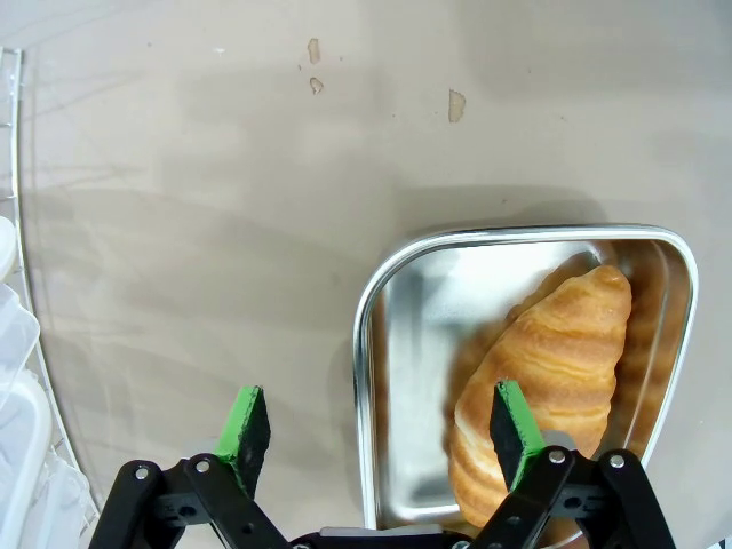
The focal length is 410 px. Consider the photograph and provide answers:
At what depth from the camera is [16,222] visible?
157 millimetres

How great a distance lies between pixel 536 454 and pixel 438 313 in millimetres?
85

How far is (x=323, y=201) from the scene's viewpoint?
0.523ft

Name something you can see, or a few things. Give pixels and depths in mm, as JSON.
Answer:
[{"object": "croissant", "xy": [549, 356], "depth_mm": 150}, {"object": "loaded tub", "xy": [368, 344], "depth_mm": 169}]

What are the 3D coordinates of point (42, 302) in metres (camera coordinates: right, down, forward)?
(-0.169, 0.014, 0.171)

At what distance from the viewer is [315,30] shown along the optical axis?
0.139 metres

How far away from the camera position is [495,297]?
172mm

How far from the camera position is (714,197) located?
0.159 m

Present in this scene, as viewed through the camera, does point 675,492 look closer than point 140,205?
No

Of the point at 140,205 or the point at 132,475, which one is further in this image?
the point at 140,205

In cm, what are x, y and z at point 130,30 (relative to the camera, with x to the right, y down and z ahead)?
(-10.0, -10.4, 13.5)

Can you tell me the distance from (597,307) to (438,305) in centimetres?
6.6

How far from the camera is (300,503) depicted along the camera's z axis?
0.684 ft

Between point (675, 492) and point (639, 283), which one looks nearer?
point (639, 283)

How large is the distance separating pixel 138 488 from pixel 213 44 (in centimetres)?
15.5

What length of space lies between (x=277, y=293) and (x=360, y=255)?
3.8cm

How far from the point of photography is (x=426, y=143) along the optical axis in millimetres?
153

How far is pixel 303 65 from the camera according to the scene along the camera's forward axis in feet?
0.471
